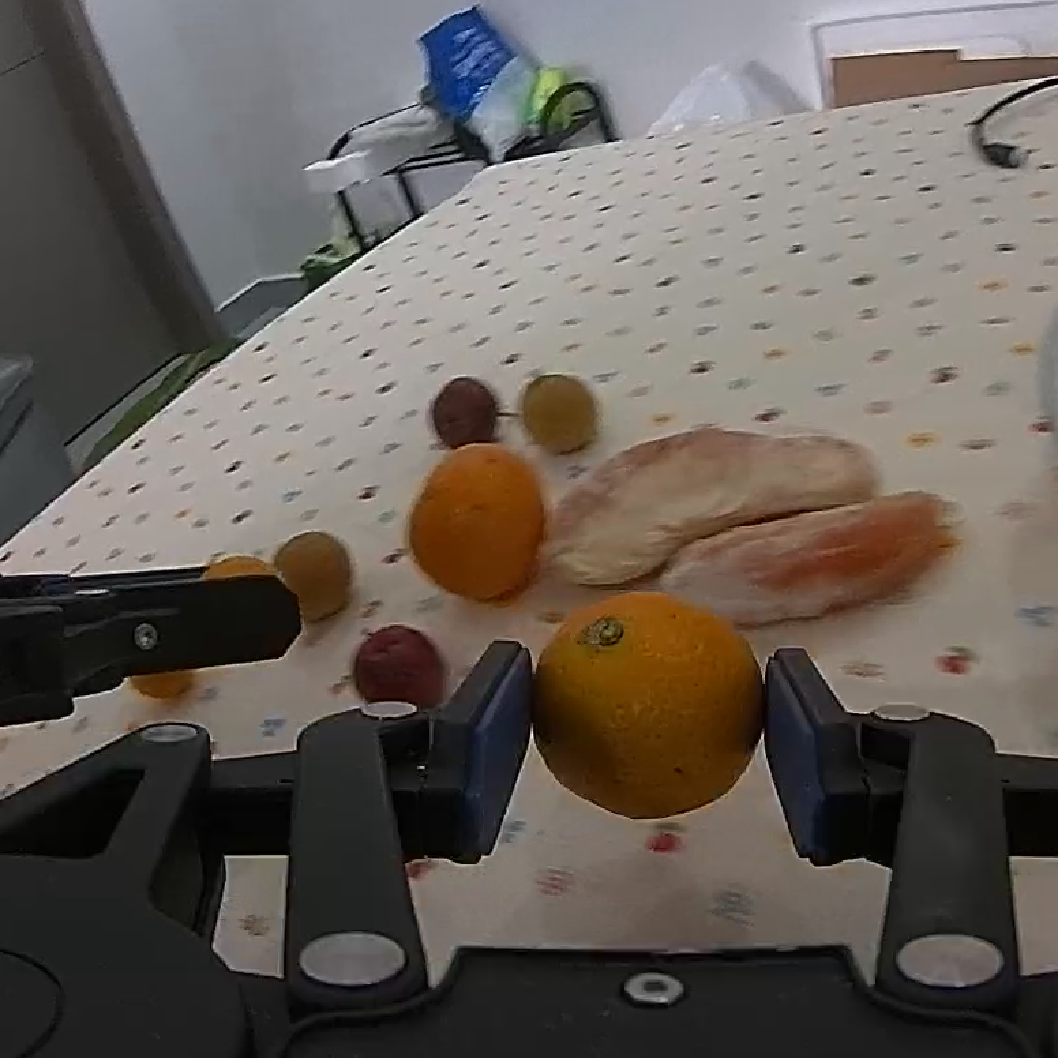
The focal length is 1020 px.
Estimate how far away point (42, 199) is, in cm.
238.4
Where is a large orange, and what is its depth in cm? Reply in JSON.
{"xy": [642, 682], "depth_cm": 12.7}
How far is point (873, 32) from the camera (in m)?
1.684
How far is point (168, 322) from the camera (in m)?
2.759
